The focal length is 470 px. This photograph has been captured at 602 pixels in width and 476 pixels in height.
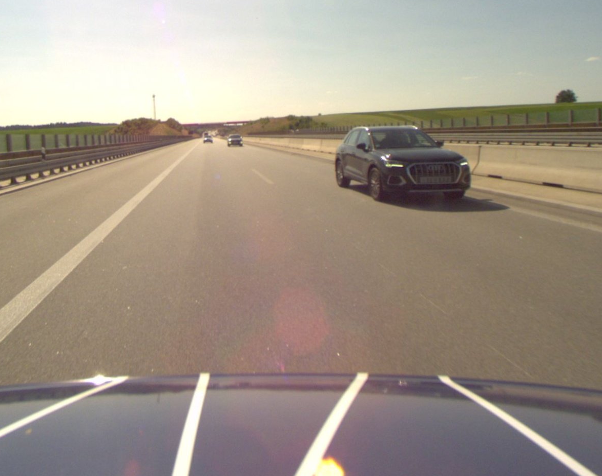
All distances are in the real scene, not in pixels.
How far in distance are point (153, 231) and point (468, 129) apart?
129 feet

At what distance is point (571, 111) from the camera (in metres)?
31.5

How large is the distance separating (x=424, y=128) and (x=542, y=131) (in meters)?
16.8

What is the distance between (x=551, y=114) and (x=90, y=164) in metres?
29.5

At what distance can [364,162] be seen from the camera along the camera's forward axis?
13.5 metres

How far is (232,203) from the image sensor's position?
11.0m

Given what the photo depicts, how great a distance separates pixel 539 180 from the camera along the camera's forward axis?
11716 millimetres

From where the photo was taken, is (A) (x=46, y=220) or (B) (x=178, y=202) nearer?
(A) (x=46, y=220)

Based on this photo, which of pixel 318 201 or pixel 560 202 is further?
pixel 318 201

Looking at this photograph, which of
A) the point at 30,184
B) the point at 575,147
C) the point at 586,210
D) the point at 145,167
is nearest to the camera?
the point at 586,210

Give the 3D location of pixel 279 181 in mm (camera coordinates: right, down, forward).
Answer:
(-827, -1895, 15856)

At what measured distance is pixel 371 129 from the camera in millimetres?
65308

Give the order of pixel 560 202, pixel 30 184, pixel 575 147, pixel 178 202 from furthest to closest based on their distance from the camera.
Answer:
pixel 575 147
pixel 30 184
pixel 178 202
pixel 560 202

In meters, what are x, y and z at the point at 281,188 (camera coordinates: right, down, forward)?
(-0.69, -1.45, 13.90)

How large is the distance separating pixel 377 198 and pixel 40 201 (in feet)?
28.3

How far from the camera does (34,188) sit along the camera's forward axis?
1395 centimetres

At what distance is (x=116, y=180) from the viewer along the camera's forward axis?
655 inches

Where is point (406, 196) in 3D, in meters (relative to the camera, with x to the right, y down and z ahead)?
(2.43, -1.09, 12.29)

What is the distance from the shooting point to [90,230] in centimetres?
798

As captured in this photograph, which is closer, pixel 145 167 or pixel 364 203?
pixel 364 203

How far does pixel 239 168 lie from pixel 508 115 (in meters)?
24.5

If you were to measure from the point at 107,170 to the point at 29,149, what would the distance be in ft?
13.6

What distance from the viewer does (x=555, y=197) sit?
10591 mm
